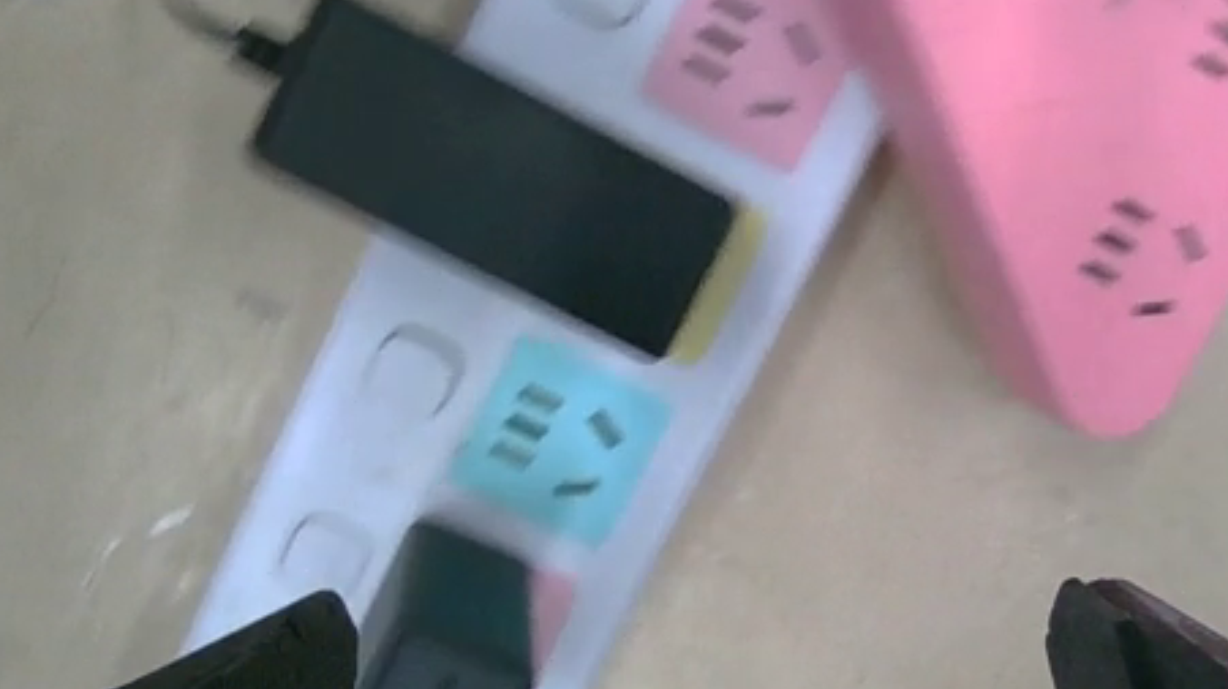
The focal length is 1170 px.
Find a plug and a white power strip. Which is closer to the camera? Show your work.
Plug: pixel (396, 126), depth ~ 17.4 cm
White power strip: pixel (652, 23), depth ~ 21.8 cm
Depths: 17.4 < 21.8
Closer: plug
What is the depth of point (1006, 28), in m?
0.195
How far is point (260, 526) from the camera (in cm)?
22.9
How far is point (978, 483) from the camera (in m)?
0.274
